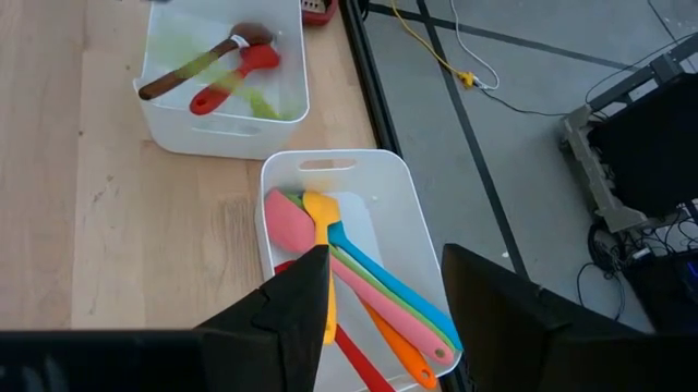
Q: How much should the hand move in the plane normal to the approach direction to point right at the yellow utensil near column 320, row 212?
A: Left by 3.9 cm, down by 6.9 cm.
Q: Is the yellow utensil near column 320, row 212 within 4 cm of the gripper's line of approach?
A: No.
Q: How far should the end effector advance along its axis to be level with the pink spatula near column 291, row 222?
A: Roughly 19.2 cm.
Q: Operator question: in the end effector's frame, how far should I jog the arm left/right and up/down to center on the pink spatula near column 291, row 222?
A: Left by 6.3 cm, down by 7.4 cm.
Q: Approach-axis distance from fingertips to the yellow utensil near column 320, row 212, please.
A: Roughly 20.2 cm.
